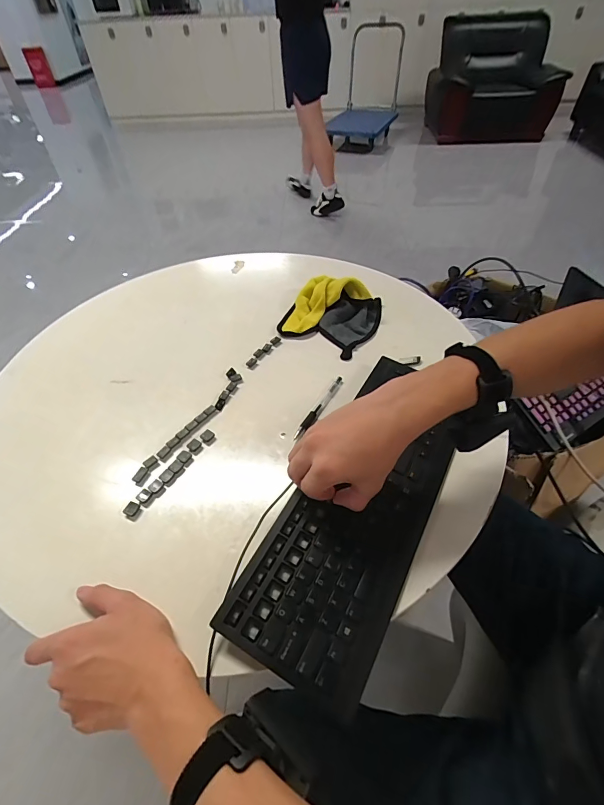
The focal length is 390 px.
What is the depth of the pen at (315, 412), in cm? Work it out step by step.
Opposite edges: (342, 378), (294, 440)
True span parallel to the image plane ~ 11.1 cm
Span in pixels = sqrt((342 - 294)**2 + (440 - 378)**2) = 78 px
Distance = focal length * true span / span in pixels = 390 * 11.1 / 78 = 55.5 cm
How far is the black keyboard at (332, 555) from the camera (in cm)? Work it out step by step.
Opposite edges: (447, 426), (281, 679)
True span parallel to the image plane ~ 35.1 cm
Span in pixels = sqrt((447 - 281)**2 + (679 - 426)**2) = 303 px
Distance = focal length * true span / span in pixels = 390 * 35.1 / 303 = 45.2 cm
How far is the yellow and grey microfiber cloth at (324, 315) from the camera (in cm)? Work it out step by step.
Opposite edges: (294, 300), (377, 330)
True span parallel to the image plane ~ 15.1 cm
Span in pixels = sqrt((377 - 294)**2 + (330 - 300)**2) = 88 px
Distance = focal length * true span / span in pixels = 390 * 15.1 / 88 = 66.9 cm
